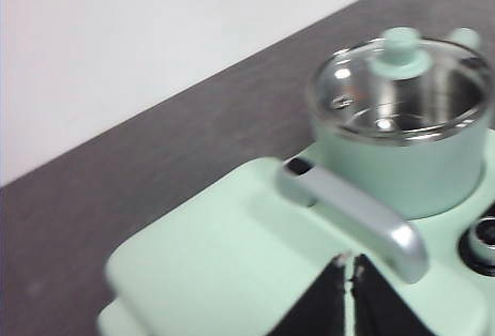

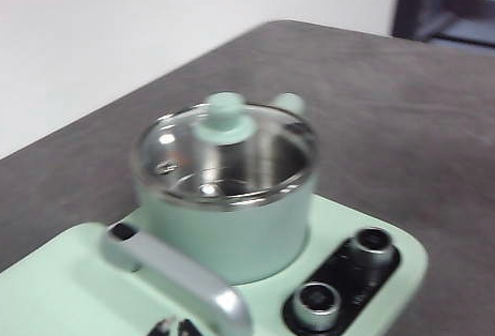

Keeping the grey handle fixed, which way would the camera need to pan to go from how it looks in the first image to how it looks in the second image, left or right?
right
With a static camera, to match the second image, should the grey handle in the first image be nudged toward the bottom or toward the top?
toward the bottom
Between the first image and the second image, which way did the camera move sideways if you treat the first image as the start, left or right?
right
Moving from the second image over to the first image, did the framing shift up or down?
down
